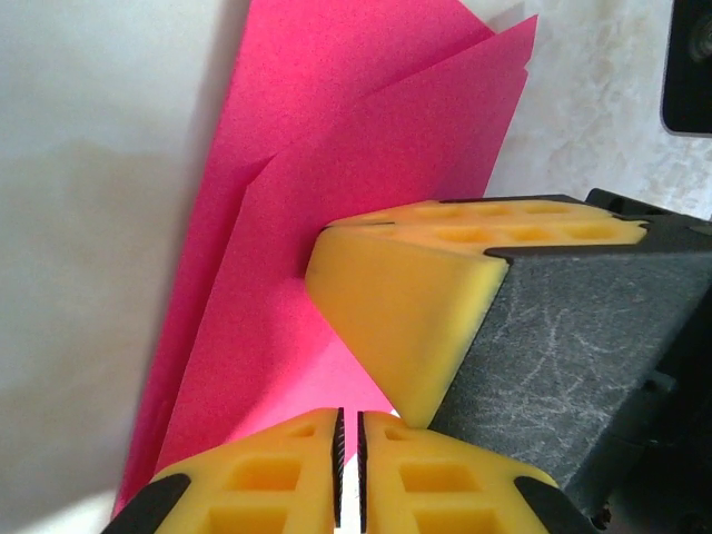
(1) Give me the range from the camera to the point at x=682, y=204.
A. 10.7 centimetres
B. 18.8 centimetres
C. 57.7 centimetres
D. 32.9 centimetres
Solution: D. 32.9 centimetres
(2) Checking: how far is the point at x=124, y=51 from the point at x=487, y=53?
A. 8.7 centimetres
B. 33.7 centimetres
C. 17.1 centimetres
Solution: A. 8.7 centimetres
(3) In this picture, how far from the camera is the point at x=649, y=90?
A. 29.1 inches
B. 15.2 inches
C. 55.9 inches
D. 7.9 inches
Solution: D. 7.9 inches
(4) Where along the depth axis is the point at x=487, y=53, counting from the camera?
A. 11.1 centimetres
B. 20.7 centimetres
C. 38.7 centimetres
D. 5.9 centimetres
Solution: A. 11.1 centimetres
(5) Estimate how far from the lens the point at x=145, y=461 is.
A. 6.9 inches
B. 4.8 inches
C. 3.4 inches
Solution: C. 3.4 inches
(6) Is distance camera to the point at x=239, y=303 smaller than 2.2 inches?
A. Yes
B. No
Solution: B. No
